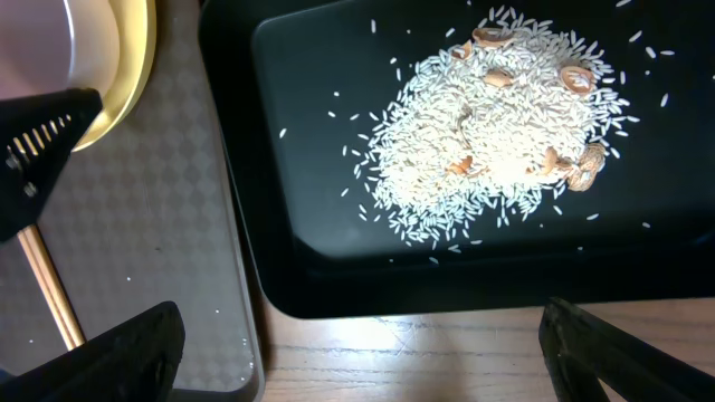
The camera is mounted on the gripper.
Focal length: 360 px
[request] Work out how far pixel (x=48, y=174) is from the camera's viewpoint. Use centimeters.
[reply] Its depth is about 19.4 cm.
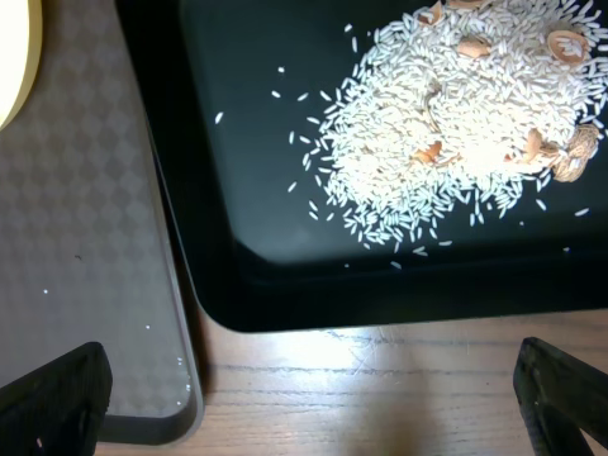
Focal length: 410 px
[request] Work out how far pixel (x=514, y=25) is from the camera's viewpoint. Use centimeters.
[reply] Its depth is about 18.1 cm.
